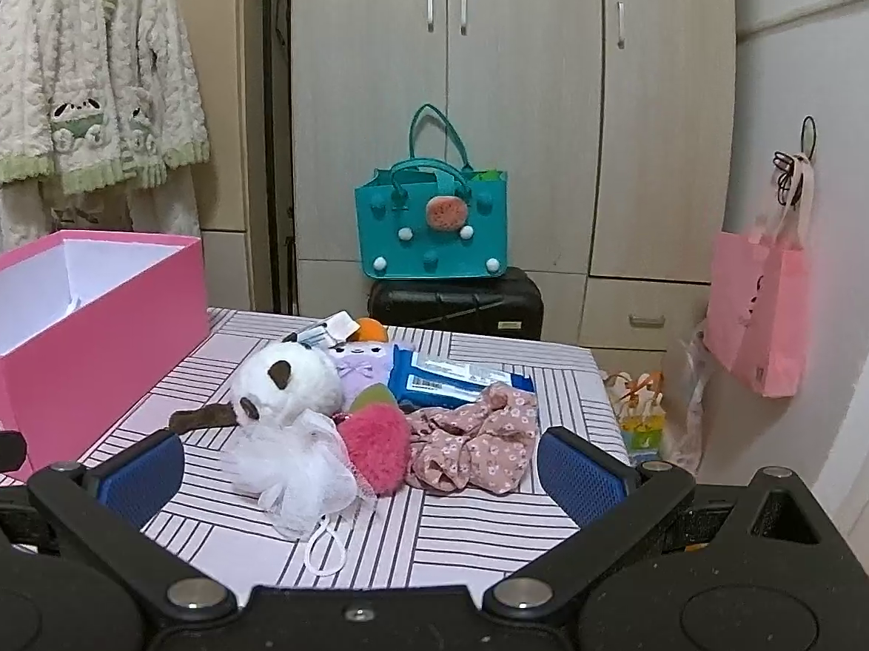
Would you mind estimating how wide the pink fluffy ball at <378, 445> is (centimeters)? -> roughly 4.4 centimeters
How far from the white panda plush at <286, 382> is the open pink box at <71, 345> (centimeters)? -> roughly 16.2 centimeters
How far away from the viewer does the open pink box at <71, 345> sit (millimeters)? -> roughly 366 millimeters
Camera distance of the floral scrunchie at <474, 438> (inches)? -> roughly 14.3 inches
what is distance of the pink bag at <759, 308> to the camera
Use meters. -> roughly 0.816 meters
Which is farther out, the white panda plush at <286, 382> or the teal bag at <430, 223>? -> the teal bag
